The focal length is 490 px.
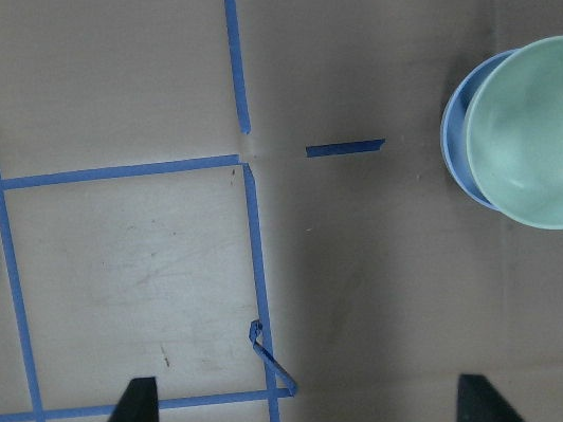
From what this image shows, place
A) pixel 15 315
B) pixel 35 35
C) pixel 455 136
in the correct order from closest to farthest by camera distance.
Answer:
pixel 455 136
pixel 35 35
pixel 15 315

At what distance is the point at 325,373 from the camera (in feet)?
1.610

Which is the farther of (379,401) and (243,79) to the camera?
(379,401)

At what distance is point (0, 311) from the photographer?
1.559 ft

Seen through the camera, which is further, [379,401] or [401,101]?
[379,401]

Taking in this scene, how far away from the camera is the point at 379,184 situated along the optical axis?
1.513 feet

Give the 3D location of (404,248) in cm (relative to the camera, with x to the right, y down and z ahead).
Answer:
(11.8, 3.5, 47.1)

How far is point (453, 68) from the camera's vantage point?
0.446 metres

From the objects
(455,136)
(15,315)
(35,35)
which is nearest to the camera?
(455,136)

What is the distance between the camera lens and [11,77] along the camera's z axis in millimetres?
440

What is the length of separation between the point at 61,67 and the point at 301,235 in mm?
268

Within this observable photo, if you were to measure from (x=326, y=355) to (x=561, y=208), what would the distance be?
248 mm

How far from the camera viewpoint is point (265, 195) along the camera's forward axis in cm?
46.1

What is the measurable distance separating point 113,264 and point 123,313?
4.9 cm

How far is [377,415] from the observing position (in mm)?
499

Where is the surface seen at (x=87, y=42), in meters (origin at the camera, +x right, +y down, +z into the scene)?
(-0.175, -0.151, 0.437)

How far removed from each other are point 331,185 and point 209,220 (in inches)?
4.74

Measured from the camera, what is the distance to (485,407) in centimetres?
12.7

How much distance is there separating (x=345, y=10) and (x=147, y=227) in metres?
0.270

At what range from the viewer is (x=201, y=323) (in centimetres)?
48.0

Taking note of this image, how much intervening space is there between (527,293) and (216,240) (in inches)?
12.00

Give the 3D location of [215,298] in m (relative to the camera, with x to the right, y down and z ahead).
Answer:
(-0.064, 0.085, 0.476)

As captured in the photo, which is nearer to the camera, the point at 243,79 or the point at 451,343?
the point at 243,79
